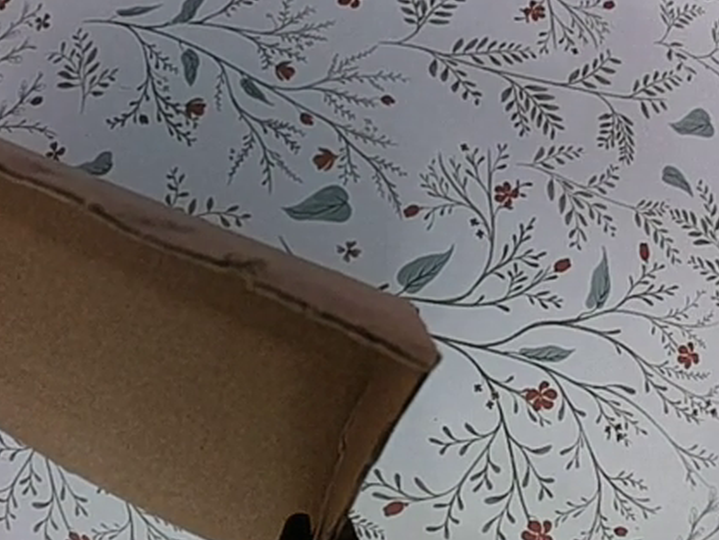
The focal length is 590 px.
Input: I want to know how far the surface at 606,40 is from the camera. [cm] Return JSON.
Output: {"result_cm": 31.0}
Input: I want to know how far the surface at 690,75 is from the camera. [cm] Return JSON.
Output: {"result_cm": 30.8}
Input: I want to know how far the surface at 297,106 is from the camera. [cm] Return JSON.
Output: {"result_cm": 30.5}
Input: I want to know how far the surface at 704,504 is from the camera. [cm] Return JSON.
Output: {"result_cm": 28.5}
